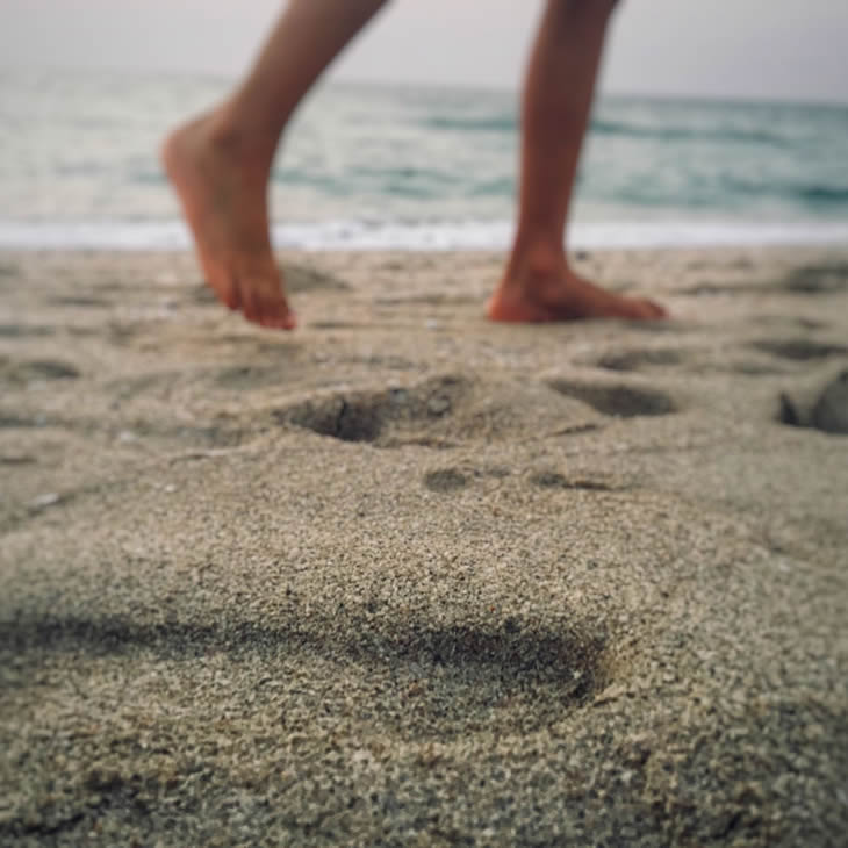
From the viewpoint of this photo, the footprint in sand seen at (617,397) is 1074 mm away.
